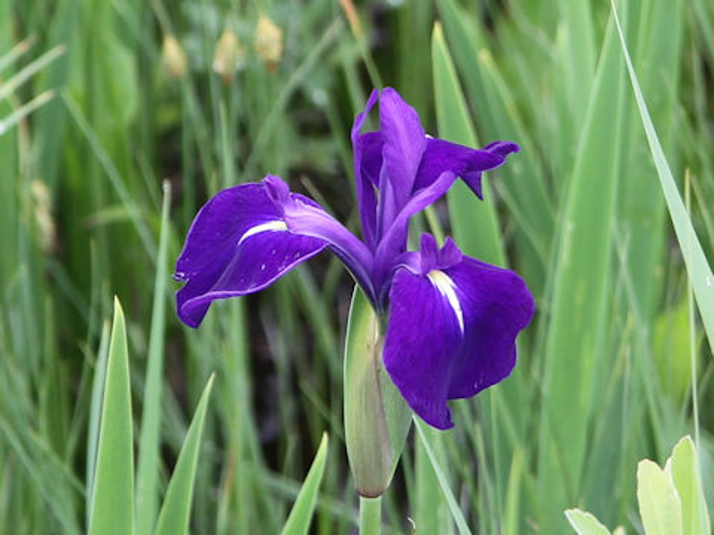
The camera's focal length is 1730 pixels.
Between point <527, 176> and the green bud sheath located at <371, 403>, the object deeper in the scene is point <527, 176>.
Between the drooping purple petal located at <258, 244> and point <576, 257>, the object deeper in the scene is point <576, 257>.
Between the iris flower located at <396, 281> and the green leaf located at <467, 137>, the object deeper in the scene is the green leaf.
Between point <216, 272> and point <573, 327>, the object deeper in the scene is point <573, 327>.
